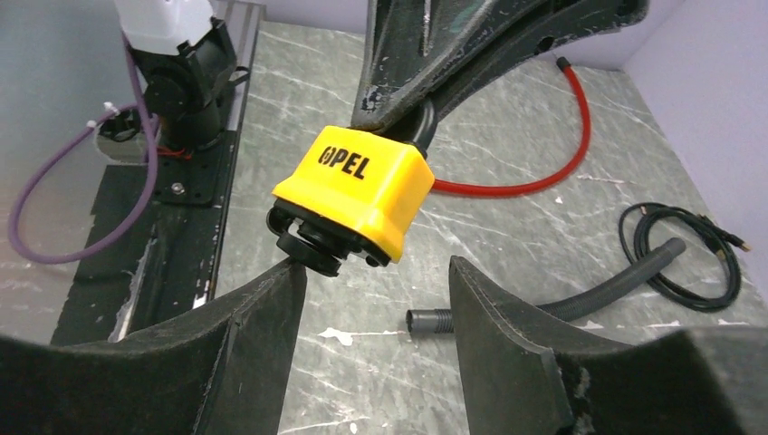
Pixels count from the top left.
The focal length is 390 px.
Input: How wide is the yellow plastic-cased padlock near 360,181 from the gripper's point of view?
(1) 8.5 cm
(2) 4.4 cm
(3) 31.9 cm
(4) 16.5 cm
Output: 2
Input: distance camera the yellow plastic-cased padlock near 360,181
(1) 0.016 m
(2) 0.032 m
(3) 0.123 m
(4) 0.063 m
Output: 3
